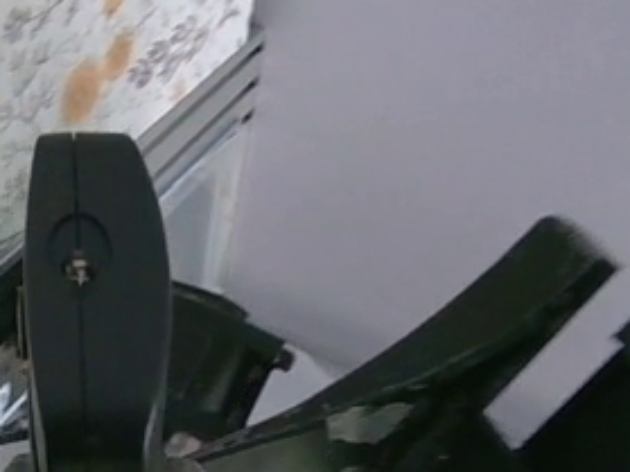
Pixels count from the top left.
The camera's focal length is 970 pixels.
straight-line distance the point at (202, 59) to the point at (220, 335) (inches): 10.2
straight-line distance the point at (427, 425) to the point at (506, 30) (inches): 20.3
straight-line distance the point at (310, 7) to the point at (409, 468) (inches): 22.0
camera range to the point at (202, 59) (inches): 27.1
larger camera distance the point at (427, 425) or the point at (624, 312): point at (624, 312)
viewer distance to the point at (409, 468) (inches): 9.9
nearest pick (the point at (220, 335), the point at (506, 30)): point at (220, 335)
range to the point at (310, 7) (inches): 29.9
